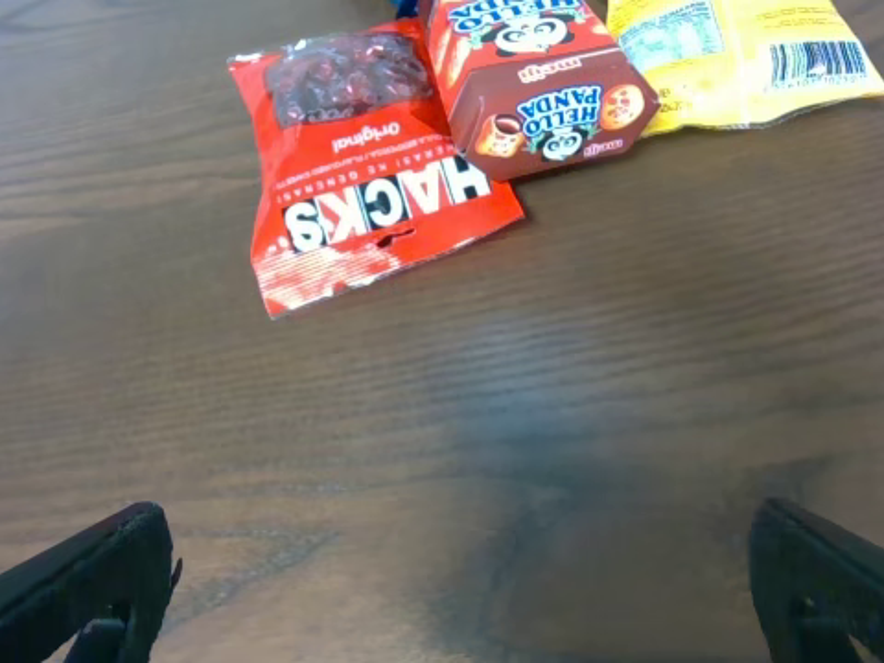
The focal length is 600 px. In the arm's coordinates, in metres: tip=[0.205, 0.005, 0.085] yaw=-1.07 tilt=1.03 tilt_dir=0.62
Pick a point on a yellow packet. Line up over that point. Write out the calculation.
Yellow packet: at (744, 61)
Going straight down, the gripper lands at: (514, 630)
Offset right in the image ≈ 0.116 m
Offset up in the image ≈ 0.220 m
Image right, in the arm's axes = (cos(yaw), sin(yaw)) = (cos(-1.07), sin(-1.07)) = (0.480, -0.877)
Image up, in the arm's axes = (-sin(yaw), cos(yaw)) = (0.877, 0.480)
Move = offset right × image right + offset up × image up = 0.116 × (0.480, -0.877) + 0.220 × (0.877, 0.480) = (0.249, 0.004) m
Goal = tip + move = (0.205, 0.005) + (0.249, 0.004) = (0.454, 0.009) m
Distance to move = √(0.249² + 0.004²) = 0.249 m
Lined up to begin with (within 0.02 m)? 0.249 ≥ 0.02, so no
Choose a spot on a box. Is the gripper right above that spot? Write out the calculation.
Box: at (549, 100)
Going straight down, the gripper lands at: (514, 630)
Offset right in the image ≈ 0.028 m
Offset up in the image ≈ 0.181 m
Image right, in the arm's axes = (cos(yaw), sin(yaw)) = (cos(-1.07), sin(-1.07)) = (0.480, -0.877)
Image up, in the arm's axes = (-sin(yaw), cos(yaw)) = (0.877, 0.480)
Move = offset right × image right + offset up × image up = 0.028 × (0.480, -0.877) + 0.181 × (0.877, 0.480) = (0.172, 0.062) m
Goal = tip + move = (0.205, 0.005) + (0.172, 0.062) = (0.377, 0.067) m
Distance to move = √(0.172² + 0.062²) = 0.183 m
Lined up (within 0.02 m)? 0.183 ≥ 0.02, so no
